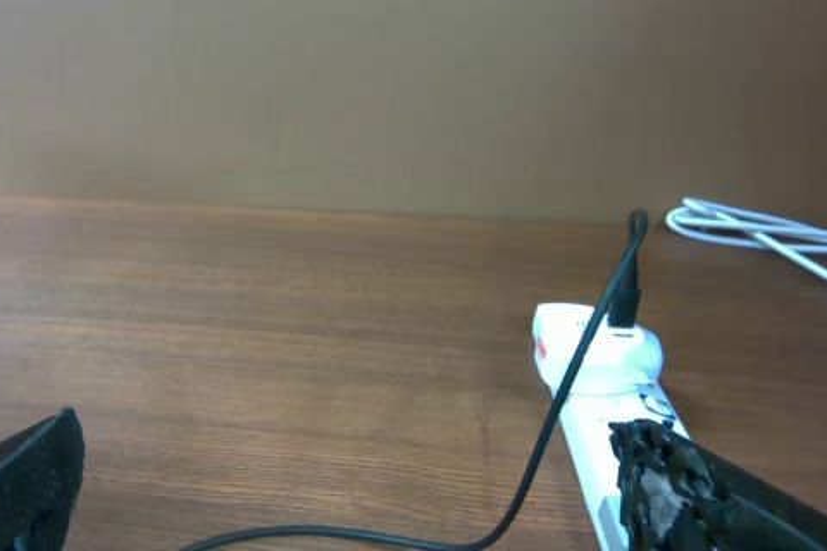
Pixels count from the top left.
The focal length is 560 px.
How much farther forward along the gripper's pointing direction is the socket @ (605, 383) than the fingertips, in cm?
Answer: 19.1 cm.
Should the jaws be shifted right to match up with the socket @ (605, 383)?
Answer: Yes.
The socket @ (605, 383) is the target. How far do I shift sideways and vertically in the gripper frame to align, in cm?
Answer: Right 14.7 cm, down 14.1 cm.
